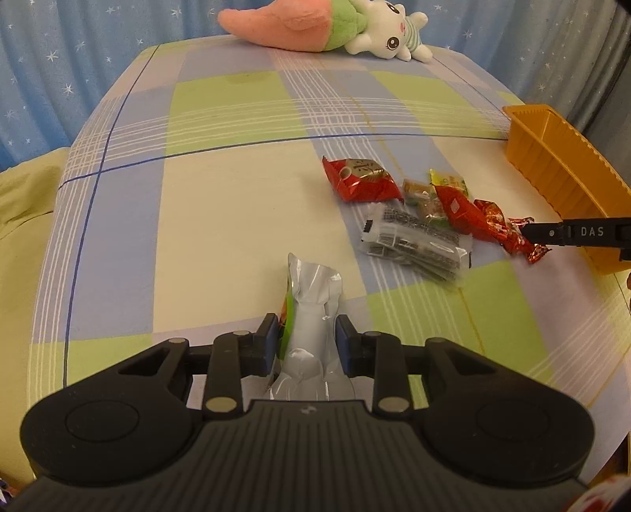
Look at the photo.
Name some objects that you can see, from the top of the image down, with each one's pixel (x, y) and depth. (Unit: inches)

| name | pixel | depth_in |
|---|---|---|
| white plush toy | [388, 33] | 15.4 |
| red candy wrapper | [353, 180] | 8.5 |
| clear plastic snack packet | [423, 197] | 8.9 |
| red candy wrapper | [484, 220] | 8.3 |
| clear plastic snack packet | [389, 232] | 7.9 |
| clear plastic snack packet | [311, 370] | 5.2 |

